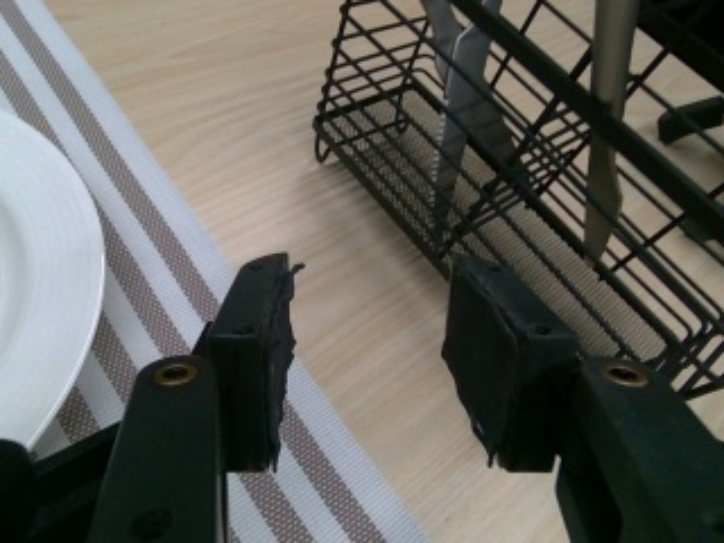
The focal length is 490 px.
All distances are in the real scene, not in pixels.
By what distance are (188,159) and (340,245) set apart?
3.75 inches

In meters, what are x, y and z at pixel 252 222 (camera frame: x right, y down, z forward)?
(-0.057, -0.025, 0.252)

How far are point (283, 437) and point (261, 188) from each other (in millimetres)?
132

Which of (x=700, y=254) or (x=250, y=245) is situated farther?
(x=700, y=254)

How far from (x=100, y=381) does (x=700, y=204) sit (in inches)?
8.52

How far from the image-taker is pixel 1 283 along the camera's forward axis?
189mm

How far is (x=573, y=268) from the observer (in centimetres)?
29.6

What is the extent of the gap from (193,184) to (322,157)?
0.08 meters

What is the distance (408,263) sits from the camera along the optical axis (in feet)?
0.87

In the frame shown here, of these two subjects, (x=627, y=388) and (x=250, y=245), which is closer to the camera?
(x=627, y=388)

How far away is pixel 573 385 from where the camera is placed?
75 millimetres

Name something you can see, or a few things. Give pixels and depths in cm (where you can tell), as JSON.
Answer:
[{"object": "knife", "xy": [462, 102], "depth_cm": 21.8}, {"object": "black wire basket", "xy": [532, 191]}]

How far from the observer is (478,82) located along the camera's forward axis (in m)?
0.22

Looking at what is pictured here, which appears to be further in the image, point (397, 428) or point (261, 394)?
point (397, 428)

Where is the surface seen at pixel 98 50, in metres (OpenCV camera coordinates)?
(-0.159, -0.133, 0.285)

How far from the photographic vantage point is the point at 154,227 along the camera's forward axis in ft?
0.77

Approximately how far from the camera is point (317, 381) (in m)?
0.22

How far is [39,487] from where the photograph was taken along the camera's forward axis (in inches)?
2.25
